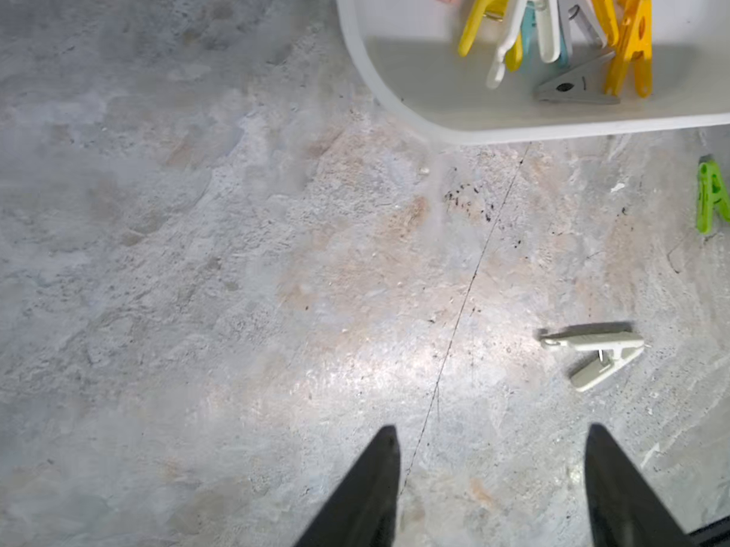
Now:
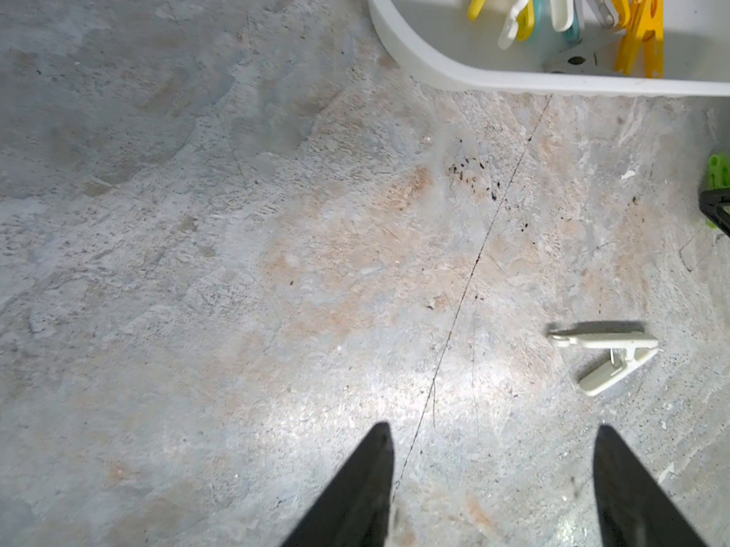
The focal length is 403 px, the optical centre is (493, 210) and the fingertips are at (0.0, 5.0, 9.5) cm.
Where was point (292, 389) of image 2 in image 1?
[312, 397]
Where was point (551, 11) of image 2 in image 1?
[539, 40]
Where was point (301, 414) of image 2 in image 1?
[322, 418]
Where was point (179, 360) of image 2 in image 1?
[214, 379]
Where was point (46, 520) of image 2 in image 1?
[119, 511]
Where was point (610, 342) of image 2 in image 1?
[598, 344]
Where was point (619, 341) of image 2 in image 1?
[607, 342]
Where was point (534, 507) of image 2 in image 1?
[530, 485]
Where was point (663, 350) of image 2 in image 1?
[651, 345]
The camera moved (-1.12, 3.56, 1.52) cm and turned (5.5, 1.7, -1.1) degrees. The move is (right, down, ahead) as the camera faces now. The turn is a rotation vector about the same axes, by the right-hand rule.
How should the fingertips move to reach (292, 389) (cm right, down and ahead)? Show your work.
In image 1: (312, 397)
Lens distortion: small
Corrected for the turn = (312, 397) rotated by (-5.5, -1.7, 1.1) degrees = (283, 446)
Shift in y = 446 − 389 = 57 px
Pixels from centre = 446 − 210 = 236 px
Depth = (focal length × move down − pixels from centre × move ahead) / shift = (403 × 3.56 − 236 × 1.52) / 57 = (1434.68 − 358.72) / 57 = 1075.96 / 57 = 18.9 cm
Right of the camera ≈ -9.4 cm
Down from the camera ≈ 7.8 cm
Offset = (right, down, depth) − fingertips = (-9.4, 7.8, 18.9) − (0.0, 5.0, 9.5) = (-9.4, 2.8, 9.4) cm
Is that point where the fingertips would close? no
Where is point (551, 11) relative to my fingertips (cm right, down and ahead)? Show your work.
In image 1: (539, 40)
Lens distortion: small
Corrected for the turn = (539, 40) rotated by (-5.5, -1.7, 1.1) degrees = (528, 85)
Shift in y = 85 − 11 = 74 px
Pixels from centre = 85 − 210 = -125 px
Depth = (focal length × move down − pixels from centre × move ahead) / shift = (403 × 3.56 − (-125) × 1.52) / 74 = (1434.68 − (-190)) / 74 = 1624.68 / 74 = 22.0 cm
Right of the camera ≈ 3.2 cm
Down from the camera ≈ -10.2 cm
Offset = (right, down, depth) − fingertips = (3.2, -10.2, 22.0) − (0.0, 5.0, 9.5) = (3.2, -15.2, 12.5) cm
Is that point where the fingertips would close? no
